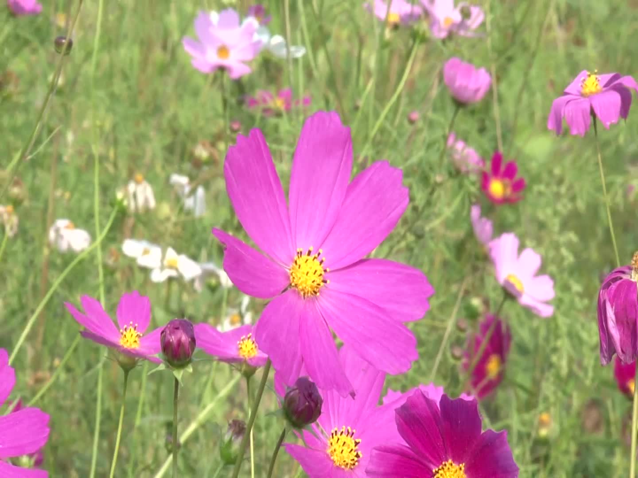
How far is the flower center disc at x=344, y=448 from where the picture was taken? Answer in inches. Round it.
~15 inches
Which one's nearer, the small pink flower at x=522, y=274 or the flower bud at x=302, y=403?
the flower bud
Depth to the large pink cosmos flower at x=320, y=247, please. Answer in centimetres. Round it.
~40 centimetres
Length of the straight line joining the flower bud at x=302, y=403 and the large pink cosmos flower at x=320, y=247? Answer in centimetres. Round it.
~6 centimetres
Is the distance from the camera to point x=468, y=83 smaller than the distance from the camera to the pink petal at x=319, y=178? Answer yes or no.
no
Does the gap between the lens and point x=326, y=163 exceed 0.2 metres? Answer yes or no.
yes
